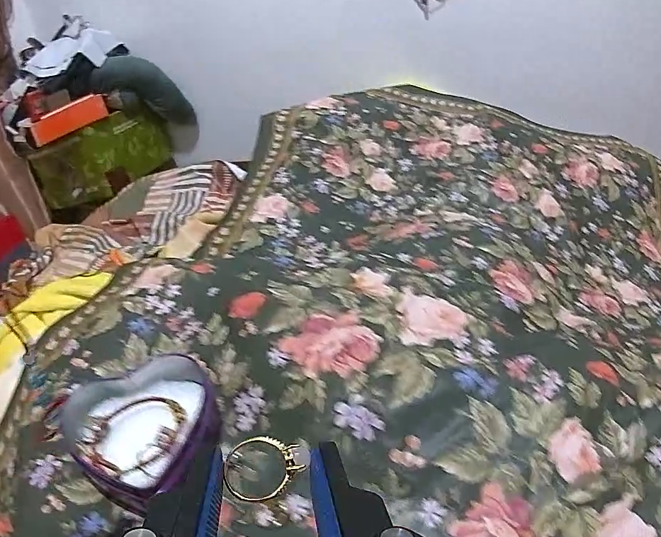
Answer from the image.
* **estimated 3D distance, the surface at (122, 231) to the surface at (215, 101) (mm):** 839
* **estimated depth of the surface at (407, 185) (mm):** 636
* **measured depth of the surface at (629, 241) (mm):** 549
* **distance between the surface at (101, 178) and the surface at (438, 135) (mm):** 1206
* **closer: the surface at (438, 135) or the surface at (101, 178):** surface at (438, 135)
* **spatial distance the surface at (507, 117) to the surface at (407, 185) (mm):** 266
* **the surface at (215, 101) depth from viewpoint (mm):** 1597
